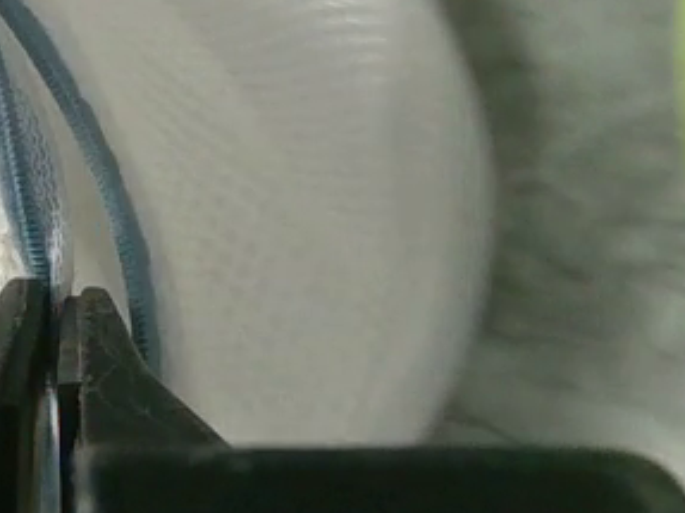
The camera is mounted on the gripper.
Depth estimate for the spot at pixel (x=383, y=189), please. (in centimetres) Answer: Approximately 19.1 cm.
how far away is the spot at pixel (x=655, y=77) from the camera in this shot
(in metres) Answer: Approximately 0.190 m.
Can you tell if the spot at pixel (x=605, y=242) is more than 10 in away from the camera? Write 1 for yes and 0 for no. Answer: 0
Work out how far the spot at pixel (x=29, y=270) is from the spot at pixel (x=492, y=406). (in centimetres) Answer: Approximately 10.6 cm.
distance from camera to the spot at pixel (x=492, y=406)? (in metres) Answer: Approximately 0.219 m.
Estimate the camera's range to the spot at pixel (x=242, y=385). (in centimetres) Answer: Approximately 17.2 cm.
